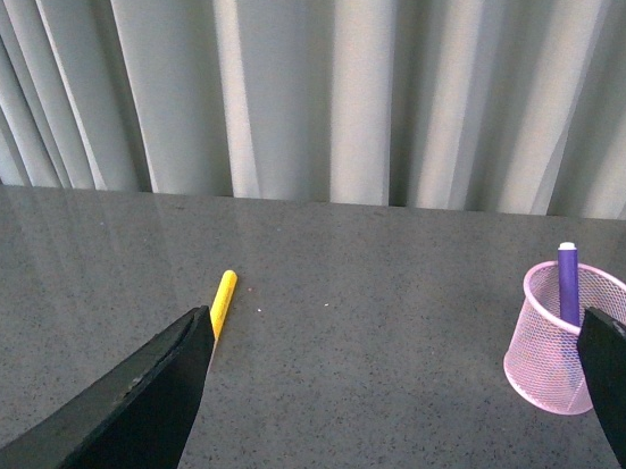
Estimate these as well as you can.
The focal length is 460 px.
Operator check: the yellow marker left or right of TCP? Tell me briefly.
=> Going by the photo, left.
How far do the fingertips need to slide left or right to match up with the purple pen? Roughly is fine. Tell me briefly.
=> From here, 170 millimetres right.
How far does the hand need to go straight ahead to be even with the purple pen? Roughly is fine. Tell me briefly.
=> Approximately 232 millimetres.
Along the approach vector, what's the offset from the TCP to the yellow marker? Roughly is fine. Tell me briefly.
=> Around 271 millimetres forward.
